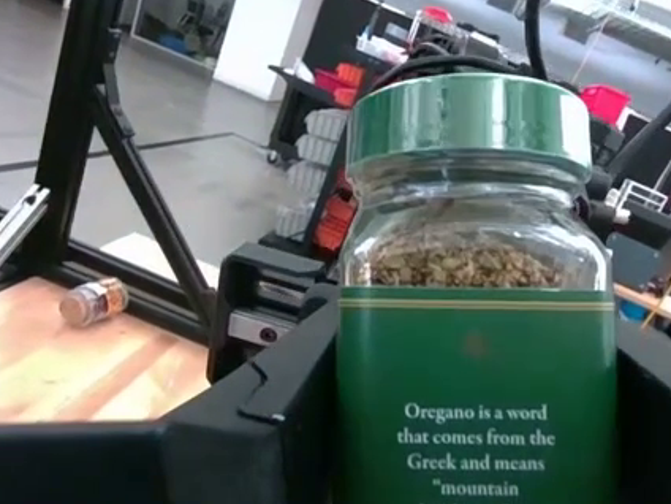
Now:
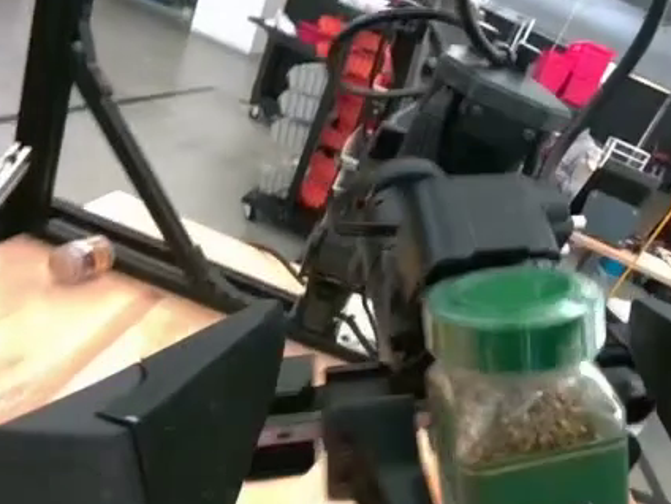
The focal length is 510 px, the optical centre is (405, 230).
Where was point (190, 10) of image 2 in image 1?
[213, 60]
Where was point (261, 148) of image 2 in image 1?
[278, 191]
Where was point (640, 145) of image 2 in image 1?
[656, 187]
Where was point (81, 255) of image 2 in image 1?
[94, 298]
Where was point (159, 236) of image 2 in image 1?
[172, 278]
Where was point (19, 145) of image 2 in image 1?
[38, 187]
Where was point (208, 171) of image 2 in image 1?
[225, 214]
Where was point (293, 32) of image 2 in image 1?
[311, 79]
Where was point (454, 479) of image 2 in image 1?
moved
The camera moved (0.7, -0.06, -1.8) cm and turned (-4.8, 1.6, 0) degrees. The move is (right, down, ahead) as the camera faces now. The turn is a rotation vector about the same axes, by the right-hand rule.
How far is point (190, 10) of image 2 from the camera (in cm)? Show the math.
Same point in image 1: (213, 60)
Lens distortion: small
Without the rotation = (213, 60) rotated by (4.8, -1.6, 0) degrees = (190, 9)
Disparity in y = 9 − 10 = -1 px, too small to triangulate
Depth by eye ≈ 521.2 cm
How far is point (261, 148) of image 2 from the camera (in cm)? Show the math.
Same point in image 1: (278, 191)
Lens distortion: small
Without the rotation = (278, 191) rotated by (4.8, -1.6, 0) degrees = (261, 147)
Disparity in y = 147 − 148 = -1 px, too small to triangulate
Depth by eye ≈ 369.3 cm
